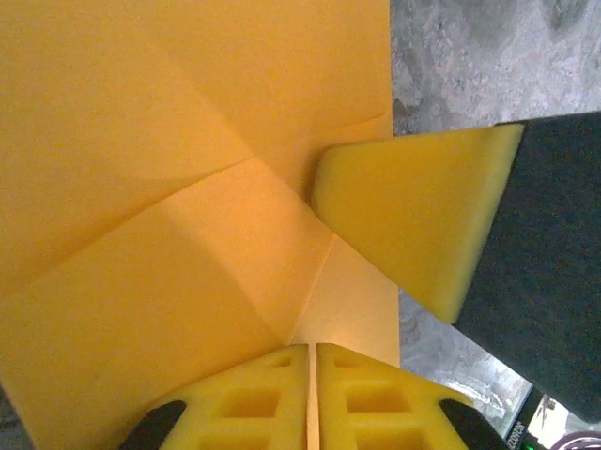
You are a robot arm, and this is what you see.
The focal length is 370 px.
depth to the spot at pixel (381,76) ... 4 in
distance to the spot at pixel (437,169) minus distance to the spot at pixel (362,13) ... -1 in
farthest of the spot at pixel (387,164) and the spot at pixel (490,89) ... the spot at pixel (490,89)
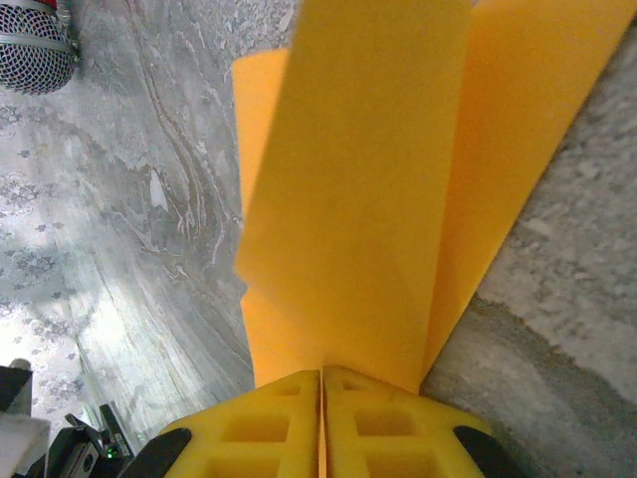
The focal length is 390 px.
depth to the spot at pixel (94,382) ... 23 in
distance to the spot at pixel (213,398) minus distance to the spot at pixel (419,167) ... 4 in
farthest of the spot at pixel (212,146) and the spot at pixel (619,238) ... the spot at pixel (212,146)
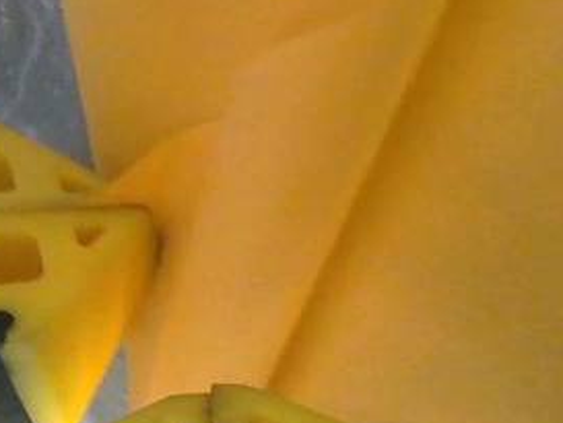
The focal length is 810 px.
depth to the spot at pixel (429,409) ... 5 in
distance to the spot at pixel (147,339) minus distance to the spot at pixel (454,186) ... 2 in
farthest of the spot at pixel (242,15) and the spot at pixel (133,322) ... the spot at pixel (133,322)
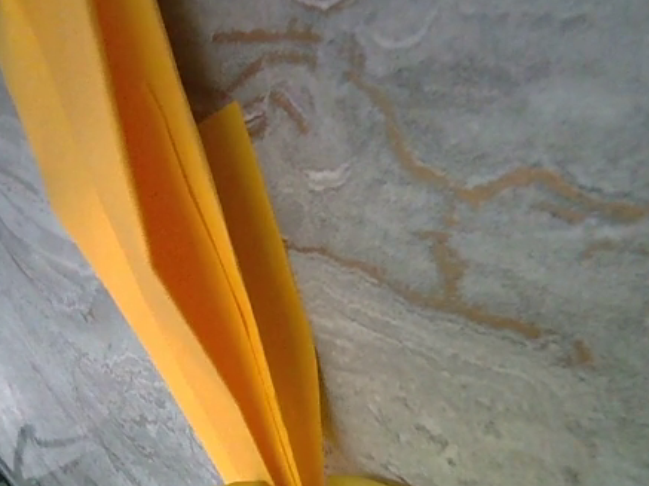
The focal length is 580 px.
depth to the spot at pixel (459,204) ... 3 in
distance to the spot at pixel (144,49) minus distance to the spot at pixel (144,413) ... -3 in
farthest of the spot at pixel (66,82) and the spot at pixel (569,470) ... the spot at pixel (66,82)
